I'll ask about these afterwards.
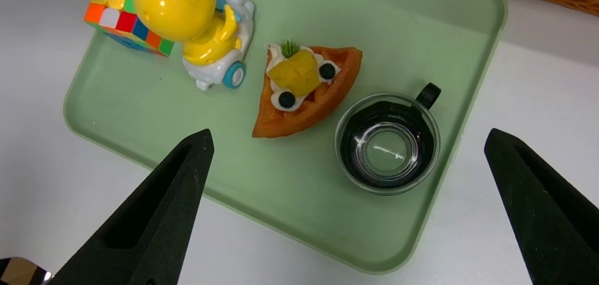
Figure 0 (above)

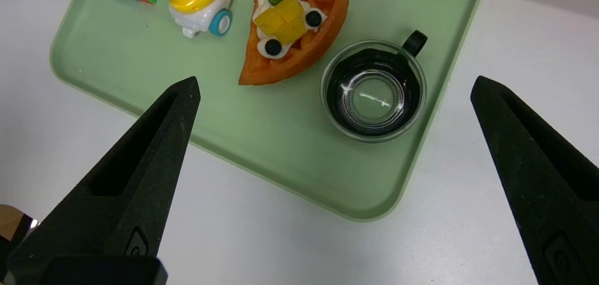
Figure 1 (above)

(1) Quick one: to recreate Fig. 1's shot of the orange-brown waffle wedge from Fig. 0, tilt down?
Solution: yes
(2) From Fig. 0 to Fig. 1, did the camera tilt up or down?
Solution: down
